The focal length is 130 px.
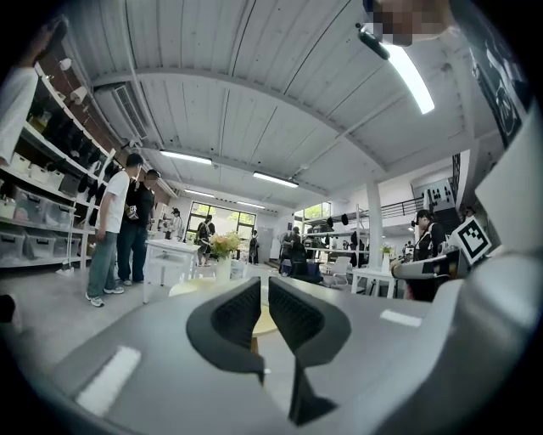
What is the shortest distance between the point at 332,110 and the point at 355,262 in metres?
2.797

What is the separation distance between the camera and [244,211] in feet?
17.382

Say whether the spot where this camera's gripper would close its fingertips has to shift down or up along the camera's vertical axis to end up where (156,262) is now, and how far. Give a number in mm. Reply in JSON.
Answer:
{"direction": "down", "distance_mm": 523}

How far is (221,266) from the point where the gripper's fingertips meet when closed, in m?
0.586

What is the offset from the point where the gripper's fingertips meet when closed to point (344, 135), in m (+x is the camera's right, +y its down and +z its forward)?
(1.268, -1.360, 1.601)

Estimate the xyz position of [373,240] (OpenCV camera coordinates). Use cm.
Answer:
(235.5, 57.7, 231.6)

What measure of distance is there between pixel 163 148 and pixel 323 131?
3474 mm

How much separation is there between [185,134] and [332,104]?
111.10 inches

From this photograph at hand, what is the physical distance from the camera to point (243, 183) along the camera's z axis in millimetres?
4354

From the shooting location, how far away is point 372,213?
248.5 centimetres

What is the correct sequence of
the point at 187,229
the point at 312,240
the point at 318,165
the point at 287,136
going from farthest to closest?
1. the point at 187,229
2. the point at 312,240
3. the point at 318,165
4. the point at 287,136

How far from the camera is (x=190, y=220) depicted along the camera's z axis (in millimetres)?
4691

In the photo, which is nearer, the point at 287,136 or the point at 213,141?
the point at 287,136

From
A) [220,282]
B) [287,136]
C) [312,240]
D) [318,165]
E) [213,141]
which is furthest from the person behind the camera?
[312,240]

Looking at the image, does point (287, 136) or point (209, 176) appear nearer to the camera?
point (287, 136)

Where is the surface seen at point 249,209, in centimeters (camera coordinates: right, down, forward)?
(-77.6, -23.0, 535.3)

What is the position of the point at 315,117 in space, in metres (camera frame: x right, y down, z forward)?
(0.680, -1.380, 1.491)

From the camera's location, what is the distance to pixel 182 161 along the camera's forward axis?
322.1 centimetres

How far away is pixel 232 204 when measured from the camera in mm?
5194

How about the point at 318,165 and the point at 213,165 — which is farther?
the point at 213,165

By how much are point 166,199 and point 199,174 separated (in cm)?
225.9

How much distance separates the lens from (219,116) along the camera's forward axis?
71.98 inches

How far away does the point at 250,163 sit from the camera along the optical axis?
3152mm

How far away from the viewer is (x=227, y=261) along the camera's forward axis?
61.9 cm

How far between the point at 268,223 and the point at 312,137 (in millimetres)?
3940

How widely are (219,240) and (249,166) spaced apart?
295.2 centimetres

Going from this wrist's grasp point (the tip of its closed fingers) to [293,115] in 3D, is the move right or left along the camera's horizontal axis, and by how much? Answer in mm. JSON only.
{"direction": "right", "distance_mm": 402}
